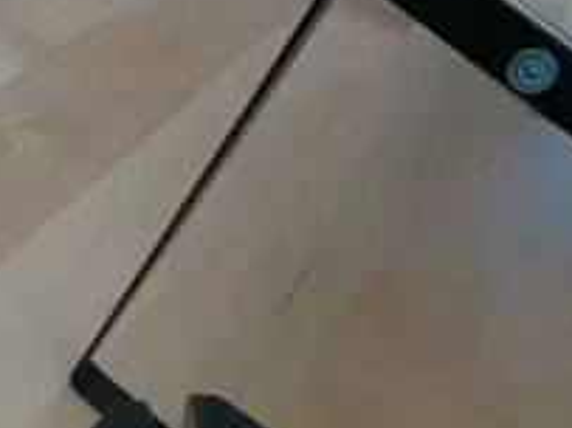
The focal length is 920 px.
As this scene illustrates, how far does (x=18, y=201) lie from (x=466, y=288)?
178 millimetres

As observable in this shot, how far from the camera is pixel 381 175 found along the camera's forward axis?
39.0 centimetres

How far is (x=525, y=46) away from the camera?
156 millimetres

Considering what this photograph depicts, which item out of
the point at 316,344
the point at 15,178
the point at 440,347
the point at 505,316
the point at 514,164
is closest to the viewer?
the point at 15,178

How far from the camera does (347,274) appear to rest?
13.30 inches

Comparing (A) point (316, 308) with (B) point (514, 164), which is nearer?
(A) point (316, 308)

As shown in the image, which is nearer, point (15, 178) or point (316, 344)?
point (15, 178)

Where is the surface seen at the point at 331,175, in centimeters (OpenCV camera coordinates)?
(1.6, -1.4, 37.3)

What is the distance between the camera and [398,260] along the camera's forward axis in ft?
1.175

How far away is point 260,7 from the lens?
0.434 m

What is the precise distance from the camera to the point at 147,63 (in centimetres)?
36.0

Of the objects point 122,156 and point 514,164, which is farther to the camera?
point 514,164

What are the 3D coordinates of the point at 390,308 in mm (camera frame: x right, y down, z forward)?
(35, 34, 338)

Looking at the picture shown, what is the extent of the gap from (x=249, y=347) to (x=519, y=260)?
0.505ft

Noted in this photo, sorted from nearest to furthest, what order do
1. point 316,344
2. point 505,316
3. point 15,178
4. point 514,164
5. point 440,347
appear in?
point 15,178 < point 316,344 < point 440,347 < point 505,316 < point 514,164

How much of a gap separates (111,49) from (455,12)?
221 millimetres

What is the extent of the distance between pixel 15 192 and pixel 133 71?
0.299ft

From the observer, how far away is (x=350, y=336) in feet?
1.040

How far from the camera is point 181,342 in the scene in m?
0.275

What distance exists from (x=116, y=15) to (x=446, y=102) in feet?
0.552

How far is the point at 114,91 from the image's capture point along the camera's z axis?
0.338m

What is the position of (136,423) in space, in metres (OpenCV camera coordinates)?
(-0.015, 0.022, 0.092)

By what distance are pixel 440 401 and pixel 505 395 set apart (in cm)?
3.2
